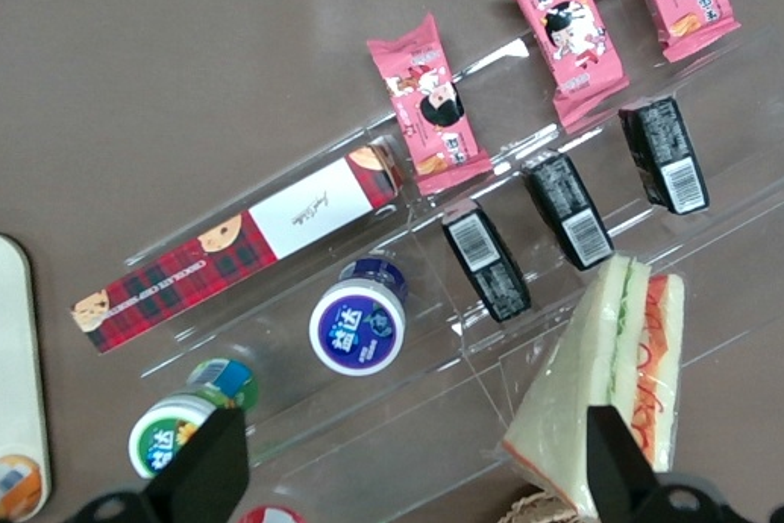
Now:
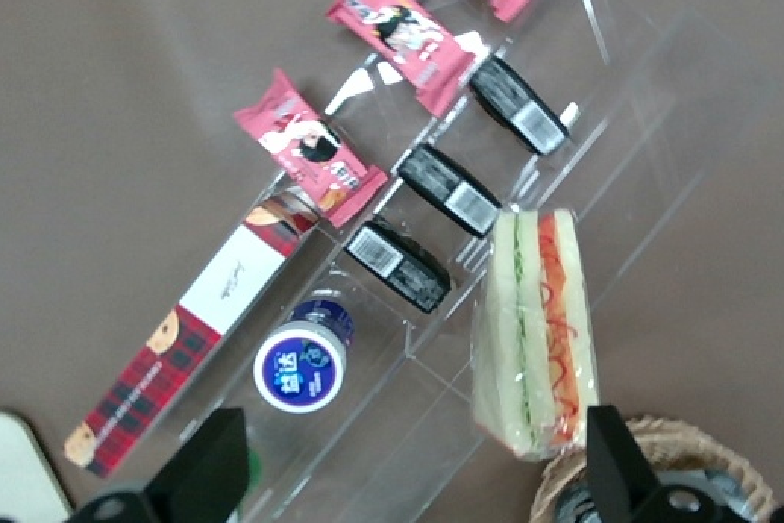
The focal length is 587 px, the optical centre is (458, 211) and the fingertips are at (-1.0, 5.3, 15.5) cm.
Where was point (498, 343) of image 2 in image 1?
[587, 389]
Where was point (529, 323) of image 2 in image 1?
[621, 380]
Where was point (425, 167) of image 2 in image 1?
[558, 179]
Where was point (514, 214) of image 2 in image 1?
[628, 261]
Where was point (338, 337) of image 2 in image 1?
[404, 311]
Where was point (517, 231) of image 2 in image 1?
[628, 280]
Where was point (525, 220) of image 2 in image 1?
[638, 271]
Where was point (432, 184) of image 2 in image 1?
[559, 198]
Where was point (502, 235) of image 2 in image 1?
[613, 279]
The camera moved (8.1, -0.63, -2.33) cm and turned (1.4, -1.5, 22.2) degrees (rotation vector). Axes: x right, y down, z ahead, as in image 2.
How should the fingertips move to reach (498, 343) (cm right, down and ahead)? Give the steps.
Match in image 1: (587, 389)
Lens distortion: small
Without the rotation = (587, 389) rotated by (-1.4, 1.5, -22.2) degrees = (665, 340)
Disparity in x = 665 - 498 = 167 px
Pixels from centre = 665 - 458 = 207 px
Depth = (focal length * move right - pixels from centre * move ahead) / disparity = (587 * 8.1 - 207 * (-2.33)) / 167 = (4754.7 - (-482.31)) / 167 = 5237.01 / 167 = 31.4 cm
Right of the camera = (x - centre x) * depth / focal length = (498 - 458) * 31.4 / 587 = 2.1 cm
Down from the camera = (y - centre y) * depth / focal length = (343 - 211) * 31.4 / 587 = 7.1 cm
Offset = (right, down, depth) - fingertips = (2.1, 7.1, 31.4) - (-1.0, 5.3, 15.5) = (3.1, 1.8, 15.9) cm
Between the fingers? no
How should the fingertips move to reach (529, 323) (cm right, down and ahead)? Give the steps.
Match in image 1: (621, 380)
Lens distortion: small
Without the rotation = (621, 380) rotated by (-1.4, 1.5, -22.2) degrees = (694, 318)
Disparity in x = 694 - 529 = 165 px
Pixels from centre = 694 - 458 = 236 px
Depth = (focal length * move right - pixels from centre * move ahead) / disparity = (587 * 8.1 - 236 * (-2.33)) / 165 = (4754.7 - (-549.88)) / 165 = 5304.58 / 165 = 32.1 cm
Right of the camera = (x - centre x) * depth / focal length = (529 - 458) * 32.1 / 587 = 3.9 cm
Down from the camera = (y - centre y) * depth / focal length = (323 - 211) * 32.1 / 587 = 6.1 cm
Offset = (right, down, depth) - fingertips = (3.9, 6.1, 32.1) - (-1.0, 5.3, 15.5) = (4.9, 0.8, 16.6) cm
Between the fingers? no
